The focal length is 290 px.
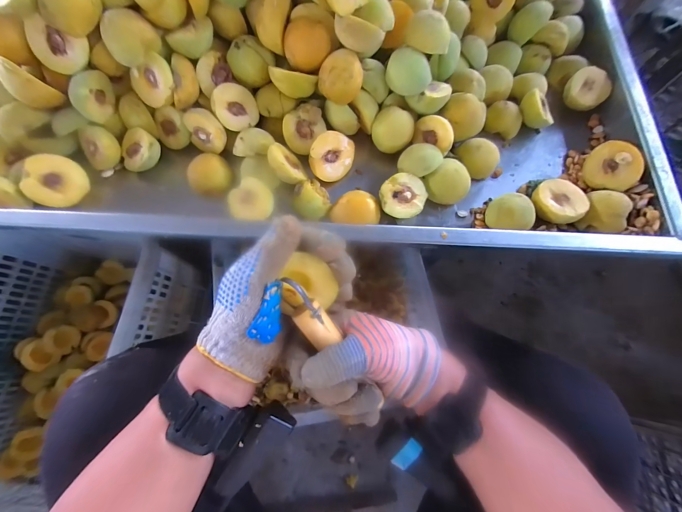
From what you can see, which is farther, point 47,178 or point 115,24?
point 47,178

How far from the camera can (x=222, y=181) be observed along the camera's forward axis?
1.307 ft

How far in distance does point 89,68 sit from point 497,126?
0.559 meters

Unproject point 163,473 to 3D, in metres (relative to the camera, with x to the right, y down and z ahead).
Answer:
(-0.122, 0.150, 0.204)

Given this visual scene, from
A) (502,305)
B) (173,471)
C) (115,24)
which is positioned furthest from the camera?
(502,305)

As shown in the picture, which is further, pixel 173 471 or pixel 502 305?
pixel 502 305

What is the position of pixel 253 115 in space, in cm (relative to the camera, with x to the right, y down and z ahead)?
(-12.3, -19.7, 41.4)

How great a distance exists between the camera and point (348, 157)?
408 mm

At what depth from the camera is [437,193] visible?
38.9 cm

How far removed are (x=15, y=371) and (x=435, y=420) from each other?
88.6 cm

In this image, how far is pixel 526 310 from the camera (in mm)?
733

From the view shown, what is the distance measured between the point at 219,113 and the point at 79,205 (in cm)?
23.5

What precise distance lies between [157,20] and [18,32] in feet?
0.493

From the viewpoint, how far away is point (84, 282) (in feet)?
2.281

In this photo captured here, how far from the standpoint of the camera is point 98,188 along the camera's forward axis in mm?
422

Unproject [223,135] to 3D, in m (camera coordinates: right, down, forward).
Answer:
(-0.160, -0.163, 0.401)

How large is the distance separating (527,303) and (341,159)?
2.054ft

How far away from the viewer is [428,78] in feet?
1.234

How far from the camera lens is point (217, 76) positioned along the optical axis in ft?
1.293

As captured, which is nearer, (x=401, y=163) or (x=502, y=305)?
(x=401, y=163)

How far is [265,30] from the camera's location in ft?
1.174

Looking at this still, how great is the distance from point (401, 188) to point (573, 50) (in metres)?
0.426

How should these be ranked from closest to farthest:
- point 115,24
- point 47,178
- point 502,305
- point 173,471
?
1. point 173,471
2. point 115,24
3. point 47,178
4. point 502,305
